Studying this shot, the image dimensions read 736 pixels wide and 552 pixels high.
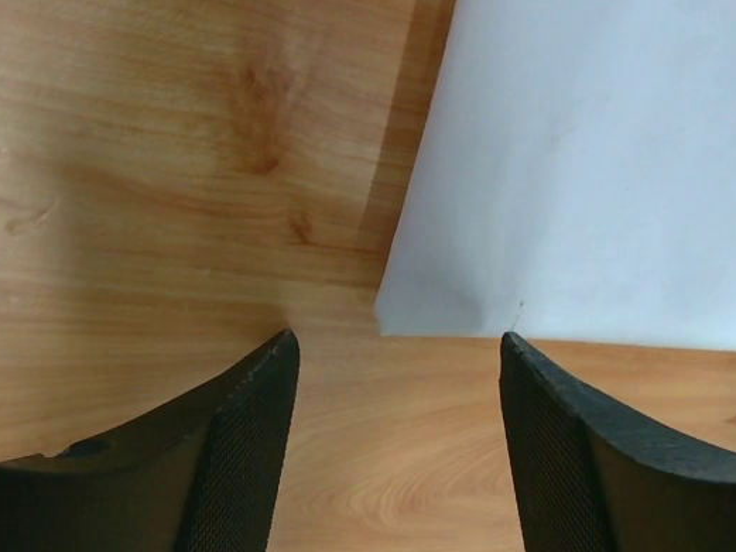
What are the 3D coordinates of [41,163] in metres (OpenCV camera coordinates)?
(-0.066, -0.023, 0.115)

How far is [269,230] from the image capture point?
0.14 meters

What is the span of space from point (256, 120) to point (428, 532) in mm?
165

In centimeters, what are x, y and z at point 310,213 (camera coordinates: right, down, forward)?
(-1.4, -1.6, 14.0)

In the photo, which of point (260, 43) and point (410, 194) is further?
point (410, 194)

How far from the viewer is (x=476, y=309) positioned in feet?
0.54

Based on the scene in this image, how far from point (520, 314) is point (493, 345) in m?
0.02

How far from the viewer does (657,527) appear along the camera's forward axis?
57 millimetres

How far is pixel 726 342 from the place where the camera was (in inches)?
8.12

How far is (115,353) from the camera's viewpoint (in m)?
0.14

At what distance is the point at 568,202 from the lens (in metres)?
0.16

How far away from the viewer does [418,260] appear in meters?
0.15

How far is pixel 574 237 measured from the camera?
0.535 feet

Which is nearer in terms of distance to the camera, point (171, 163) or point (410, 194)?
point (171, 163)

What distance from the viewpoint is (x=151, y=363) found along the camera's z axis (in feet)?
0.46

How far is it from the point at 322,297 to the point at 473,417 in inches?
3.10

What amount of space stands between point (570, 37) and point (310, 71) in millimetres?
69

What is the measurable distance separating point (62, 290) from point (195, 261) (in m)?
0.03

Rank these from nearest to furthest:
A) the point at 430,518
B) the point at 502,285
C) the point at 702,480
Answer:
the point at 702,480, the point at 502,285, the point at 430,518

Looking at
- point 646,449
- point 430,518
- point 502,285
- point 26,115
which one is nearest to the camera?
point 646,449

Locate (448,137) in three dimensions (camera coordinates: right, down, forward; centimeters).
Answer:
(2.1, -3.6, 14.3)

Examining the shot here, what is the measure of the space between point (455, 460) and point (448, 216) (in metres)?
0.10

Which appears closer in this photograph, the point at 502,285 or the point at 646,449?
the point at 646,449
